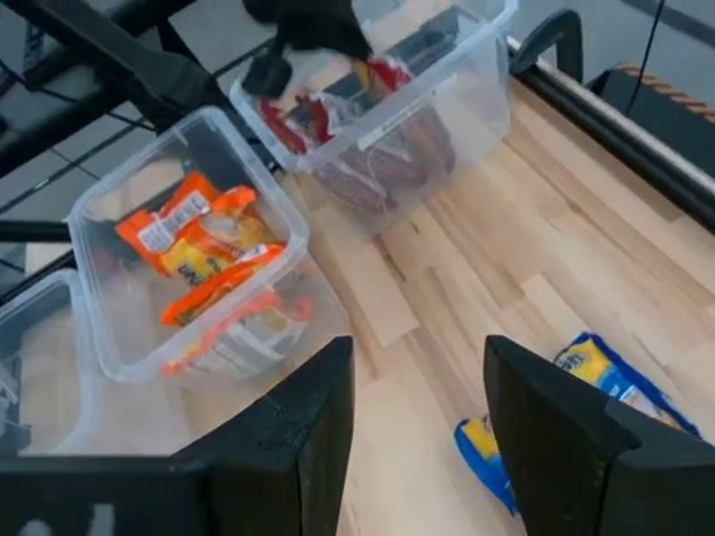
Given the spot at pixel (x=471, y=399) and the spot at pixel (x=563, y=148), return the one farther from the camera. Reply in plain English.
The spot at pixel (x=563, y=148) is deeper.
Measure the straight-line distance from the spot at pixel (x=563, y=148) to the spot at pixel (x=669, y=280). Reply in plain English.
It comes to 17.9 cm.
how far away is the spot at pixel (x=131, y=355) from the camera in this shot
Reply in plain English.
Approximately 37.9 cm.
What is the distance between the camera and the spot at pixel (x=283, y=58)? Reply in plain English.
Approximately 41.5 cm.
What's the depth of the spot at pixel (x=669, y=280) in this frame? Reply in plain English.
About 39.0 cm from the camera.
